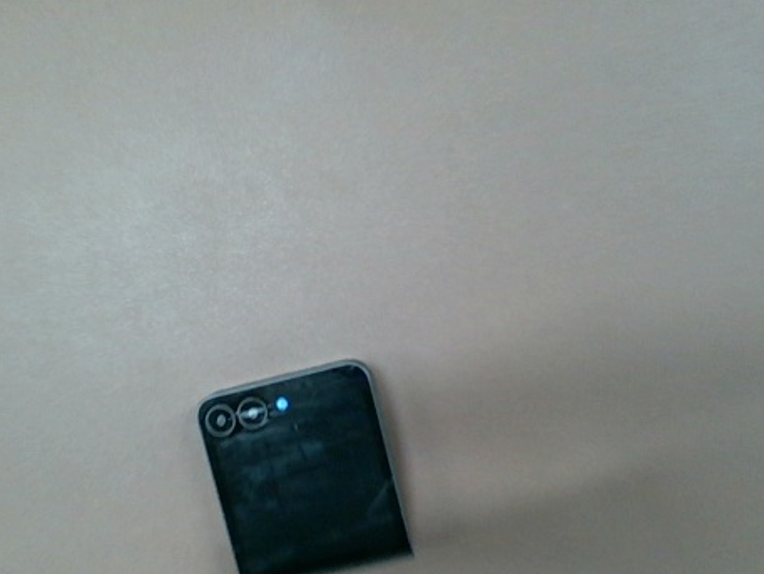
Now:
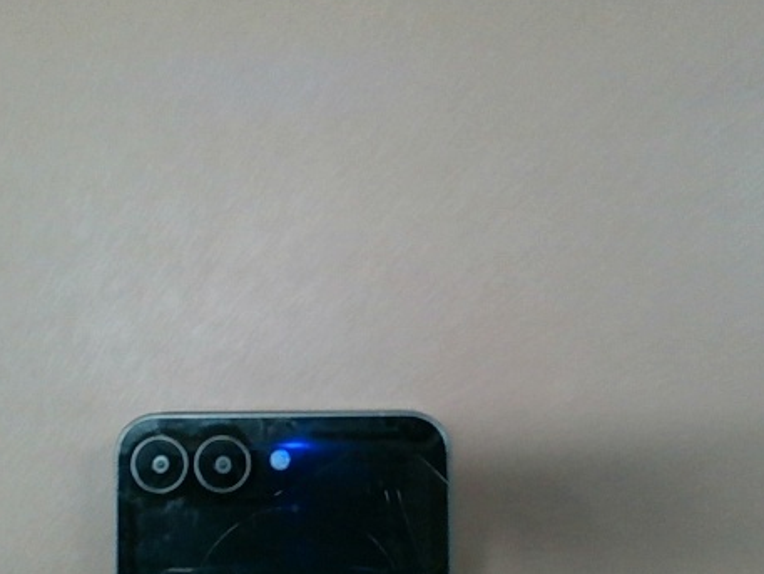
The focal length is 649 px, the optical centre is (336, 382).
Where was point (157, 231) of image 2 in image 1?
[182, 250]
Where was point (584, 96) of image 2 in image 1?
[433, 125]
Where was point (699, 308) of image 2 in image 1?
[519, 251]
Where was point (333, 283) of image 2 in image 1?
[294, 267]
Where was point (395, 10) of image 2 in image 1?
[307, 86]
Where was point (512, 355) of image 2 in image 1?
[408, 296]
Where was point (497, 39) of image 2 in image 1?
[374, 96]
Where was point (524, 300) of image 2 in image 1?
[411, 261]
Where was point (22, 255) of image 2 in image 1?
[102, 277]
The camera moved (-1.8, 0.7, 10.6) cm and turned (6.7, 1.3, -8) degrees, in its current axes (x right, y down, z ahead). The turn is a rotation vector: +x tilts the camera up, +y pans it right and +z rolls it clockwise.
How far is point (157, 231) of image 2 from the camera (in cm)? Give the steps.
Same point in image 1: (182, 250)
Lens distortion: small
Without the rotation = (182, 250) rotated by (-6.7, -1.3, 8) degrees = (184, 306)
Parallax in y = 306 - 231 = 75 px
Pixels from centre = 306 - 382 = -76 px
Depth = (focal length · move down - pixels from centre · move ahead) / parallax = (649 · 0.7 - (-76) · 10.6) / 75 = (454.3 - (-805.6)) / 75 = 1259.9 / 75 = 16.8 cm
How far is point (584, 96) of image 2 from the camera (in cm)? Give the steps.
Same point in image 1: (433, 125)
Lens distortion: small
Without the rotation = (433, 125) rotated by (-6.7, -1.3, 8) degrees = (443, 224)
Parallax in x = 443 - 584 = -141 px
Pixels from centre = 443 - 336 = 107 px
Depth = (focal length · move right - pixels from centre · move ahead) / parallax = (649 · (-1.8) - 107 · 10.6) / (-141) = (-1168.2 - 1134.2) / (-141) = -2302.4 / (-141) = 16.3 cm
